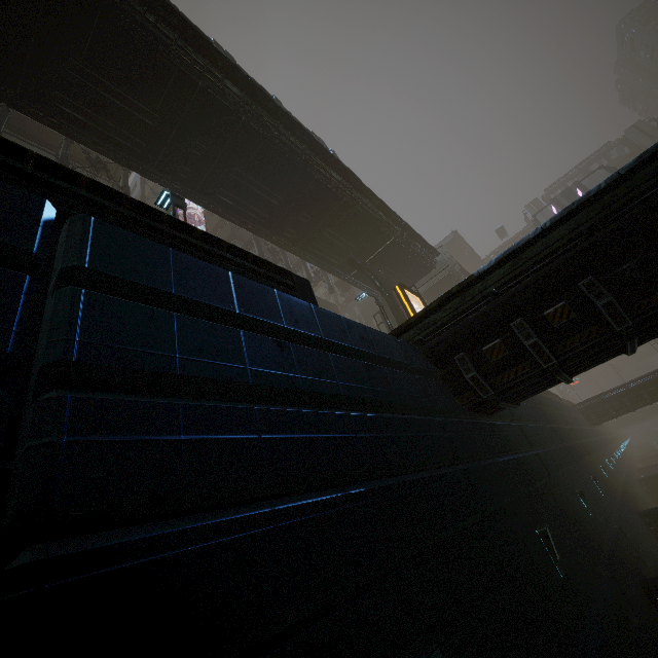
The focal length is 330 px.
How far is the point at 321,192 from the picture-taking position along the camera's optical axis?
16859mm

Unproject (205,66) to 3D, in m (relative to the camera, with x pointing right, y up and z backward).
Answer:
(-4.41, 9.34, -11.70)

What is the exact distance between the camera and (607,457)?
26625 mm

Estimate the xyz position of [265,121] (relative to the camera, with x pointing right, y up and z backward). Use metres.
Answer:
(-2.64, 8.63, -13.71)

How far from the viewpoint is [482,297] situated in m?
7.45

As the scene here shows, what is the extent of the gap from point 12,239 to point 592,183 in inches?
2748

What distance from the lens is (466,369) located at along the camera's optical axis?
23.4ft

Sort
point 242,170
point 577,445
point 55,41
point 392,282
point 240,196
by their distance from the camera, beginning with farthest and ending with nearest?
1. point 392,282
2. point 577,445
3. point 240,196
4. point 242,170
5. point 55,41

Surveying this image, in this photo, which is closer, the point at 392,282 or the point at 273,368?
the point at 273,368

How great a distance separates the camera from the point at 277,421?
335 centimetres

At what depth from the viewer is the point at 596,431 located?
3134 cm

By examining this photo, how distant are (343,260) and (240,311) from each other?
715 inches

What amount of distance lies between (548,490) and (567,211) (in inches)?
317

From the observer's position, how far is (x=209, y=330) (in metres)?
3.40

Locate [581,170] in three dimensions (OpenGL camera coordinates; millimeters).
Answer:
(40853, 25710, -53250)

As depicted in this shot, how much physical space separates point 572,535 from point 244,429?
10.3m

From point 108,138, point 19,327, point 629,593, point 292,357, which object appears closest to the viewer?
point 19,327

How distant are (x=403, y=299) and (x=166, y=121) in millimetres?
12316

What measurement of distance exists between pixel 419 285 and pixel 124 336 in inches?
988

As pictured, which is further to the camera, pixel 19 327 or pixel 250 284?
pixel 250 284

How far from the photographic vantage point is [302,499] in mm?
3074

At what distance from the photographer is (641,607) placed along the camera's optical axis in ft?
28.5

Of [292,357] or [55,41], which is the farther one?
[55,41]
